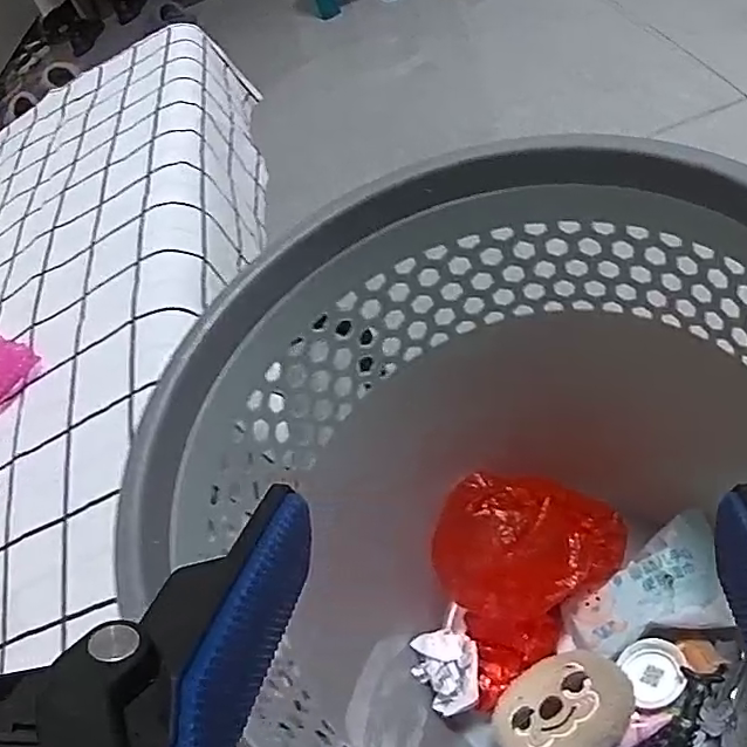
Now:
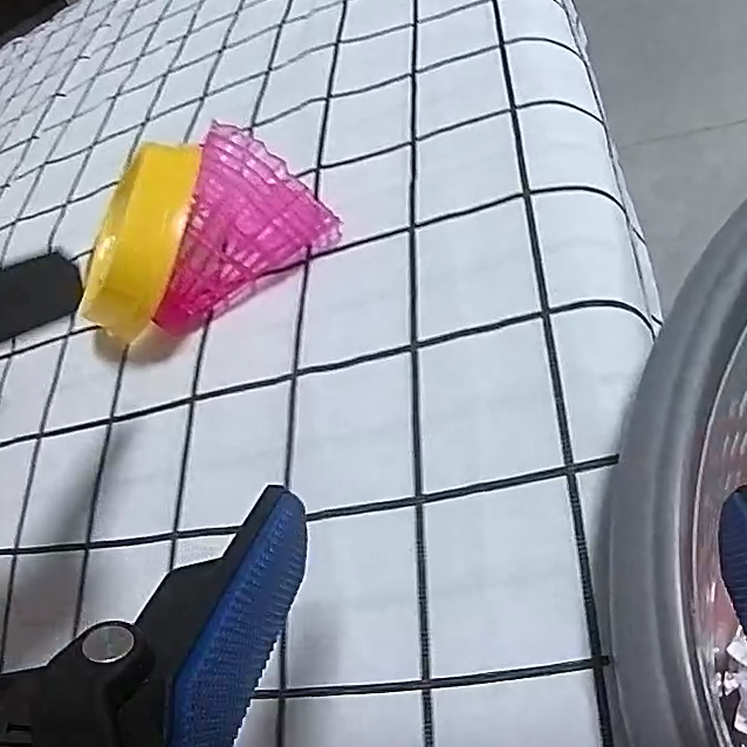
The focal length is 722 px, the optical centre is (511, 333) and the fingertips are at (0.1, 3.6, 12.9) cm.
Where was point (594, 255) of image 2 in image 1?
[161, 354]
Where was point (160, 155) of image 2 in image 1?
out of view
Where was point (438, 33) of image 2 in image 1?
[111, 210]
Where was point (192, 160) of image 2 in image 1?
out of view
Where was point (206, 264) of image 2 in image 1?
out of view
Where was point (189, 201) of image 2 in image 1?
out of view
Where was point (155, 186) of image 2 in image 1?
out of view
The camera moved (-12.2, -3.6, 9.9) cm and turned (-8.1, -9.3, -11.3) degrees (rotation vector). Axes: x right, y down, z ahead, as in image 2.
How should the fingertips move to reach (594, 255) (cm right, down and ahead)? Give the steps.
Same point in image 1: (161, 354)
Lens distortion: too large to triangulate
Estimated depth ≈ 20.6 cm
Right of the camera = (x − centre x) × depth / focal length = (594 − 511) × 20.6 / 722 = 2.4 cm
Down from the camera = (y − centre y) × depth / focal length = (255 − 333) × 20.6 / 722 = -2.2 cm
From the fingertips = (right, down, depth) − fingertips = (2.4, -2.2, 20.6) − (0.1, 3.6, 12.9) = (2.3, -5.8, 7.7) cm
Between the fingers? no
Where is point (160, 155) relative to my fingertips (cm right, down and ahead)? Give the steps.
Same point in image 1: out of view, so can't triangulate
Estimated depth ≈ 21.5 cm
Right of the camera ≈ -11.7 cm
Down from the camera ≈ -5.9 cm
From the fingertips = (right, down, depth) − fingertips = (-11.7, -5.9, 21.5) − (0.1, 3.6, 12.9) = (-11.8, -9.5, 8.6) cm
Between the fingers? no
